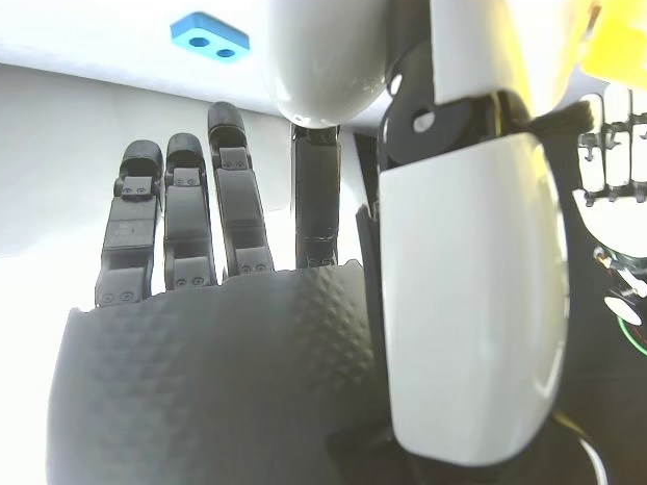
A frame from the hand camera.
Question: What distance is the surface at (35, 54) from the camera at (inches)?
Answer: 9.4 inches

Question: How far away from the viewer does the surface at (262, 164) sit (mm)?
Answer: 402 millimetres

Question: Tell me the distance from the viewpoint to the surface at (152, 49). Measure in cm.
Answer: 24.2 centimetres

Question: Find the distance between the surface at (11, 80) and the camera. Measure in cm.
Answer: 25.4 centimetres

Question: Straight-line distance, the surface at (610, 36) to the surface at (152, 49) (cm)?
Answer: 29.3 centimetres

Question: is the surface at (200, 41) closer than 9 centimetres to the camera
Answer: No

